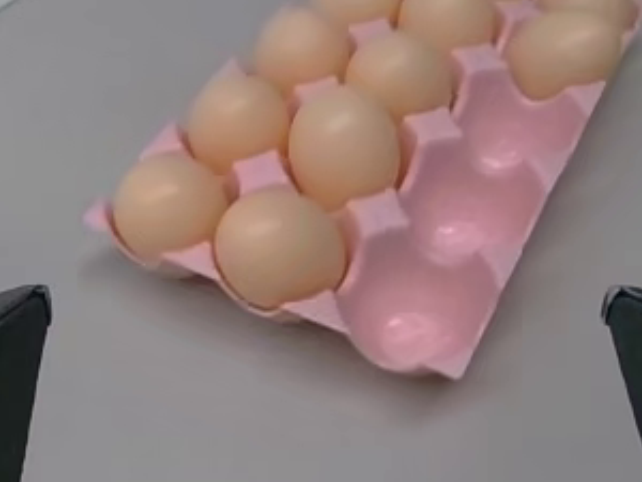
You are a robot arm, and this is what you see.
Input: Give me the range from the camera to pixel [482, 324]. Report lengths in cm.
Output: 25.7 centimetres
Input: What's the depth of pixel [302, 243] in this frame? Report lengths in cm.
Output: 25.7 centimetres
Input: Please estimate how far pixel [414, 380] lies from pixel [116, 61]. Report lengths in cm.
Output: 21.5 centimetres
Input: Is it the case that pixel [116, 61] lies farther from the camera than pixel [463, 285]?
Output: yes
Input: Estimate the real-world distance between pixel [482, 324] and pixel [463, 285]. Report lengths in cm.
Output: 1.8 centimetres
Input: Say the depth of pixel [414, 380]. Report lengths in cm.
Output: 26.9 centimetres
Input: Pixel [623, 159] or pixel [170, 433]: which one is nearer the camera?
Output: pixel [170, 433]
Input: Please compute the straight-line distance between pixel [170, 433] and pixel [623, 159]. Report lengths in cm.
Output: 20.9 centimetres
